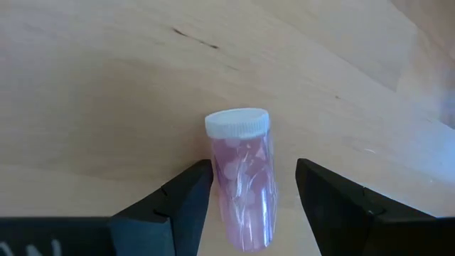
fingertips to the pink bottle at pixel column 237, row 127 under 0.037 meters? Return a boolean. True
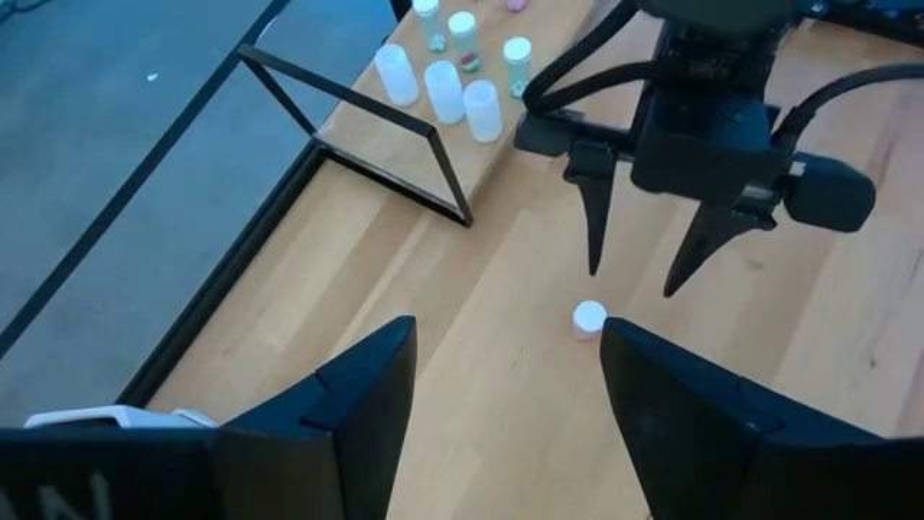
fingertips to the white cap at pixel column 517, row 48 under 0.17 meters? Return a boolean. False
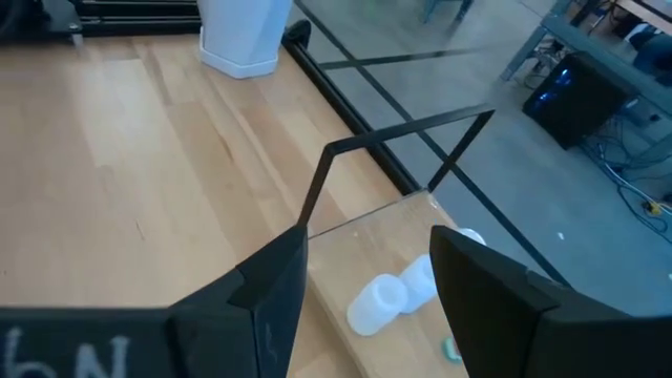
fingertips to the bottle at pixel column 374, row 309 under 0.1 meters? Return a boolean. False
